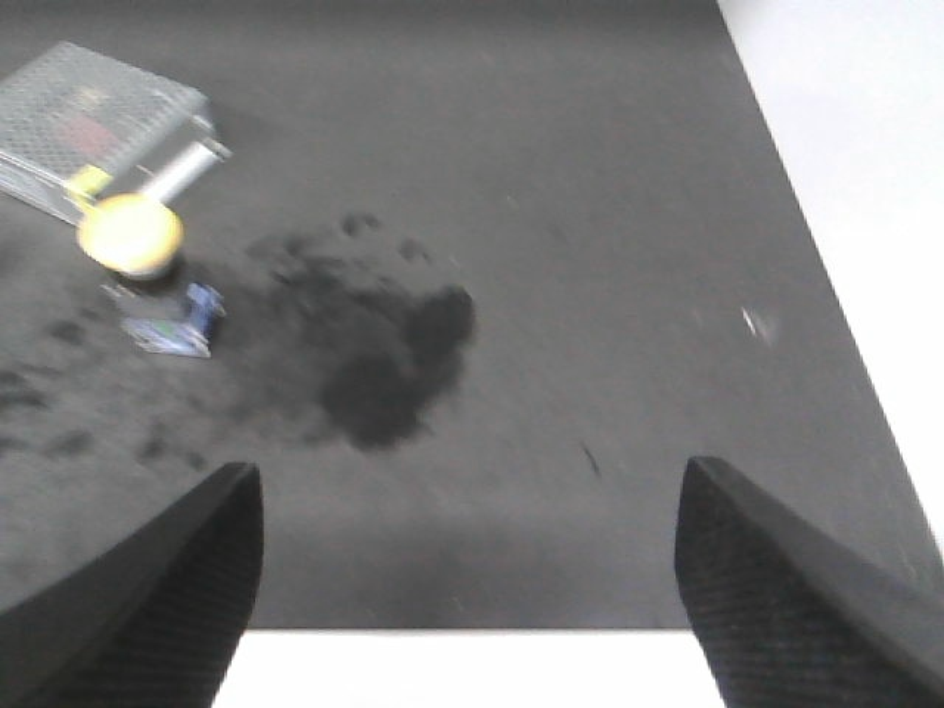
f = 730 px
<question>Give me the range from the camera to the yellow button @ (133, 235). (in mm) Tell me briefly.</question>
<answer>Measured from the camera, the yellow button @ (133, 235) is 322 mm away.</answer>
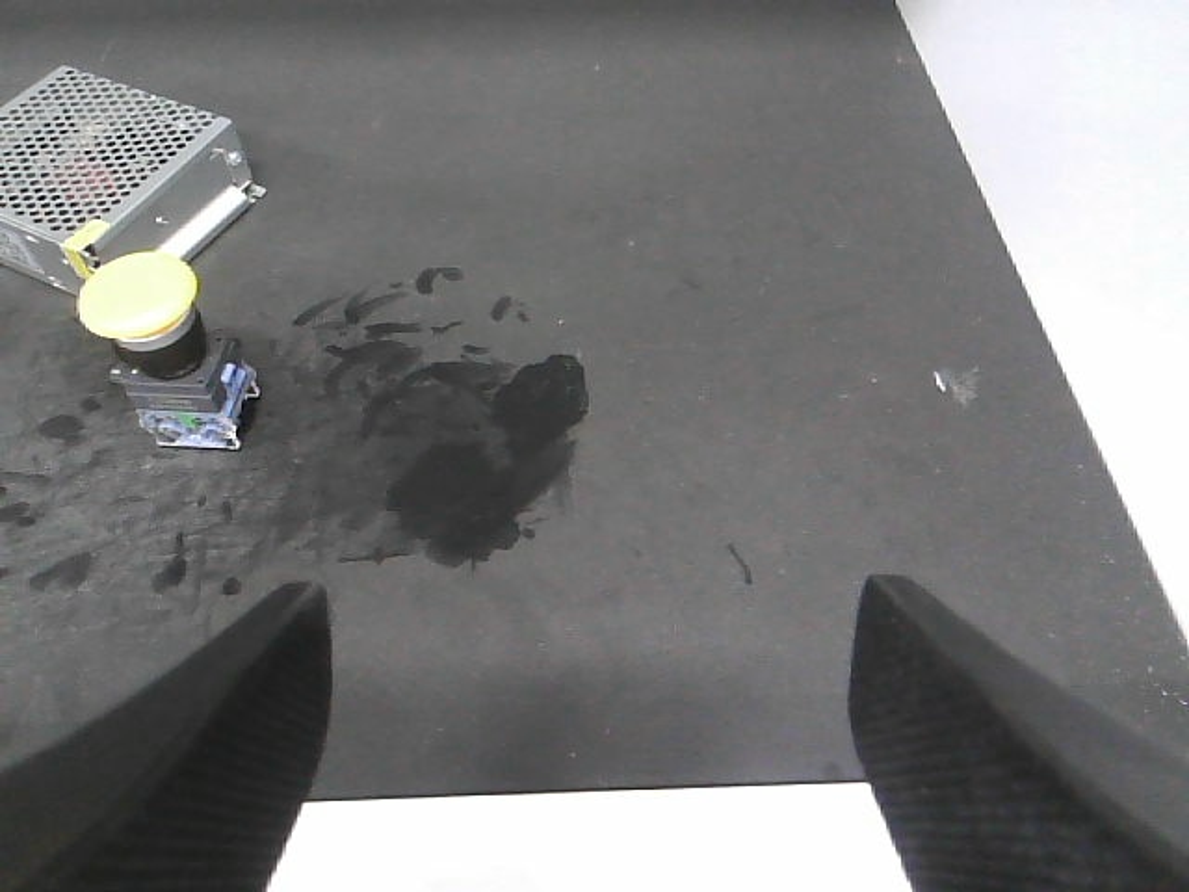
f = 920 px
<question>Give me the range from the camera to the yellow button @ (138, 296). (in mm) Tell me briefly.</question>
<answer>Measured from the camera, the yellow button @ (138, 296) is 315 mm away.</answer>
